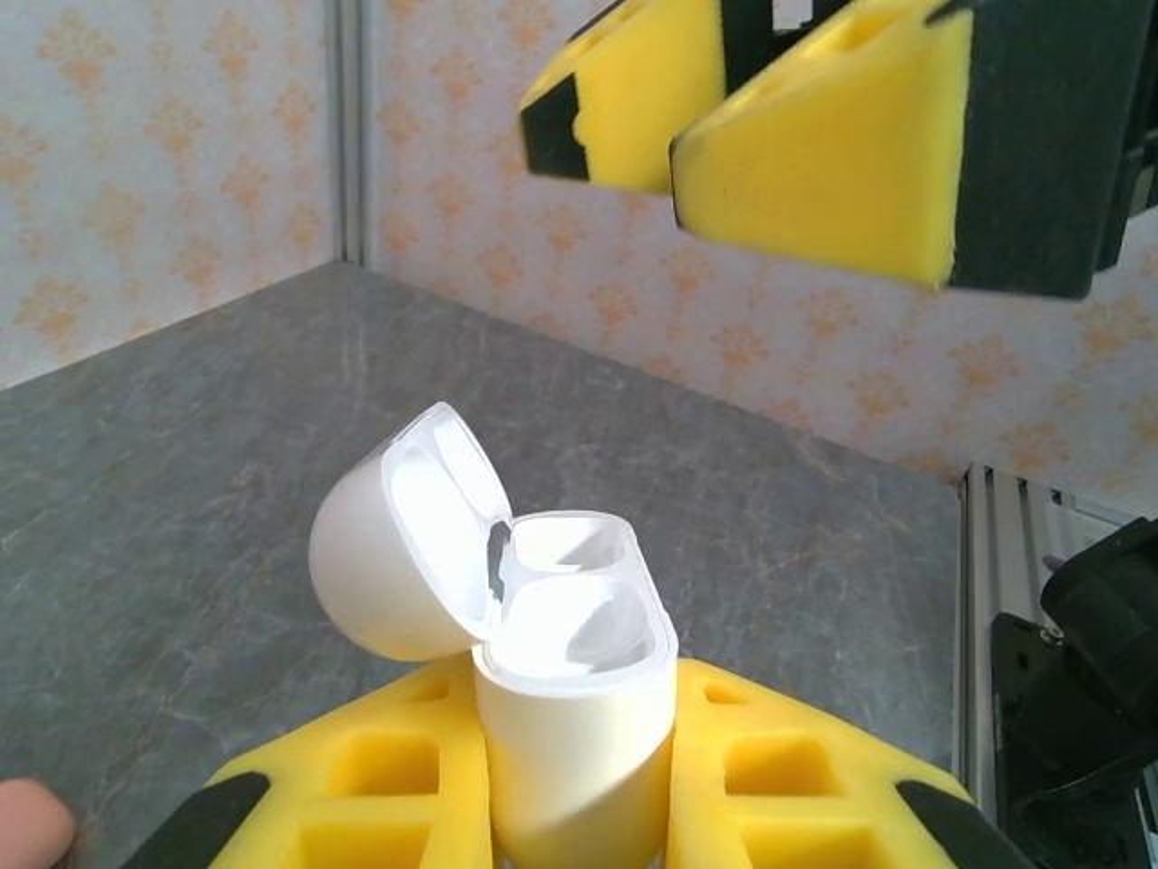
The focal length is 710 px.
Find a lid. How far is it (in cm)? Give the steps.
Location: (408, 525)
Opposite edges: (356, 465), (485, 638)
Apparent size = √((485 − 356)² + (638 − 465)²) = 216 px
True size ≈ 2.1 cm
Depth = focal length × true size / apparent size = 710 × 2.1 / 216 = 6.9 cm
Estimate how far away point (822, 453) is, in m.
0.648
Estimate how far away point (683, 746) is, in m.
0.067
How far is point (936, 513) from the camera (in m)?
0.599
